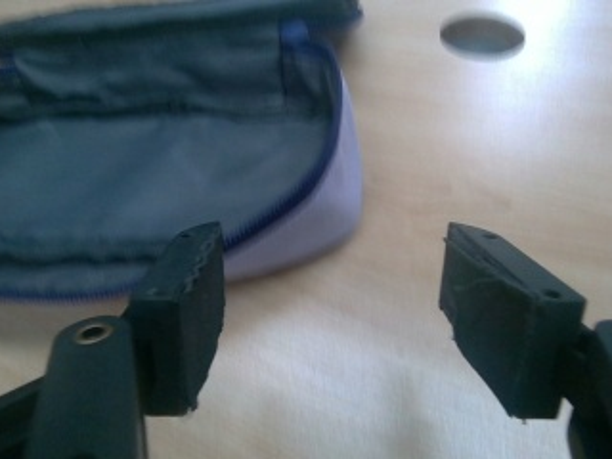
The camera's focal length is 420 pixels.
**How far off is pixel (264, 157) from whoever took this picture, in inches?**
Depth: 7.8 inches.

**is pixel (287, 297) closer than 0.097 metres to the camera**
no

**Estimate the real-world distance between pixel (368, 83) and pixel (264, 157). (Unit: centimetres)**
8.6 centimetres

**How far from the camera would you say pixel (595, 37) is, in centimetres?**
It's about 24.8 centimetres away.

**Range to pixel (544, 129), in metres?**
0.208 metres or so.

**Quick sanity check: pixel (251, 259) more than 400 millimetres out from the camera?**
no

